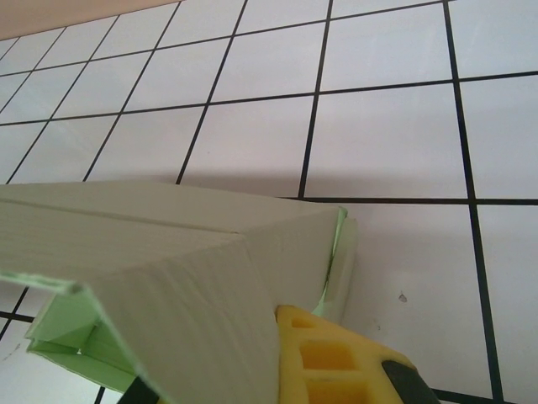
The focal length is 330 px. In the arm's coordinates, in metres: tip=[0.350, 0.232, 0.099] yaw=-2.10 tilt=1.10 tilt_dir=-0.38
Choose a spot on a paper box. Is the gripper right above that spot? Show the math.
Paper box: pixel (171, 277)
Where the gripper would land: (276, 328)
Error right in the picture ~ -0.002 m
Error up in the picture ~ -0.005 m (measured in the arm's xy plane; from this camera angle, the point appears above the landing spot)
Picture right, in the arm's axes = (cos(yaw), sin(yaw)) = (cos(-2.10), sin(-2.10)) = (-0.505, -0.863)
Picture up, in the arm's axes = (-sin(yaw), cos(yaw)) = (0.863, -0.505)
Move = error right * picture right + error up * picture up = -0.002 * (-0.505, -0.863) + (-0.005) * (0.863, -0.505) = (-0.003, 0.004) m
New position = tip + move = (0.350, 0.232) + (-0.003, 0.004) = (0.347, 0.236) m
Distance to move = sqrt((-0.003)**2 + 0.004**2) = 0.005 m
Lined up (within 0.02 m)? 0.005 < 0.02, so yes
